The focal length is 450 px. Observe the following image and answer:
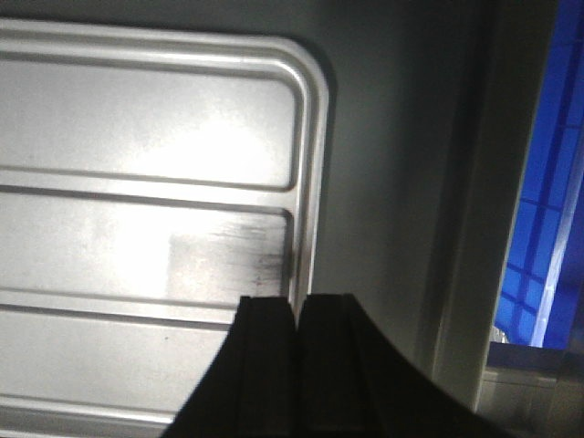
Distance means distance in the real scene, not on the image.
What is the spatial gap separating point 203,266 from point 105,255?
36 mm

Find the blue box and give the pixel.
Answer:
[547,136]

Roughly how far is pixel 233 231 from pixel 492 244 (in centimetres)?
9.0

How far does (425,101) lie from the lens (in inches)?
6.05

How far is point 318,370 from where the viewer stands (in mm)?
84

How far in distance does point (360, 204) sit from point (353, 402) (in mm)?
94

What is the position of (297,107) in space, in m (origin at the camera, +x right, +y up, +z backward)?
(0.002, 0.033, -0.152)

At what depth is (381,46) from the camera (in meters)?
0.150

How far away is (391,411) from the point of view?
6.9 cm

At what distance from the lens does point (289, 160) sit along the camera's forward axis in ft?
0.514

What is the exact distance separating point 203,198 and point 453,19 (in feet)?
0.339

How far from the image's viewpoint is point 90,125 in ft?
0.511

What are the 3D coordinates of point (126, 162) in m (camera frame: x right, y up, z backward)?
(-0.058, 0.014, -0.159)

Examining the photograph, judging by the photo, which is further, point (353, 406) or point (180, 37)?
point (180, 37)

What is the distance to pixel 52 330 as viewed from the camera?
0.175 m

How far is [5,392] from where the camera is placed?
0.600 feet

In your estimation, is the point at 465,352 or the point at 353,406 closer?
the point at 353,406
